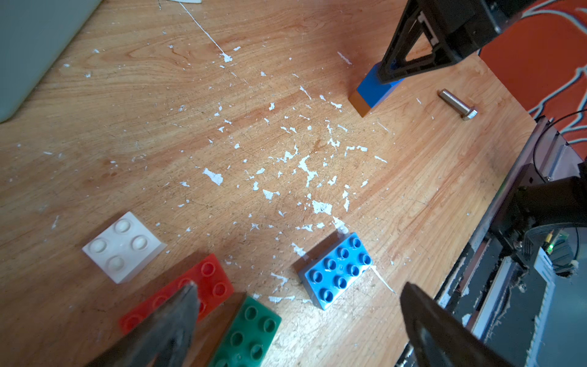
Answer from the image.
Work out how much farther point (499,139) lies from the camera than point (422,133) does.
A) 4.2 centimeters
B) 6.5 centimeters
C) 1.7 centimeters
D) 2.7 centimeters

B)

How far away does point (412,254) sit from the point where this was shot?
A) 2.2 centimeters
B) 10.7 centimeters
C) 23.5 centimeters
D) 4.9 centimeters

C)

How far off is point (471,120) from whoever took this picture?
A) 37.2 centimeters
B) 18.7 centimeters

A)

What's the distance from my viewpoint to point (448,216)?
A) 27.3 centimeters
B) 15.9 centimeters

A)

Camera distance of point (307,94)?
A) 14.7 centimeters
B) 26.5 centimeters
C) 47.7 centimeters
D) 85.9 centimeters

B)

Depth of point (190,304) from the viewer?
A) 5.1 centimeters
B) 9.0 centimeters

B)

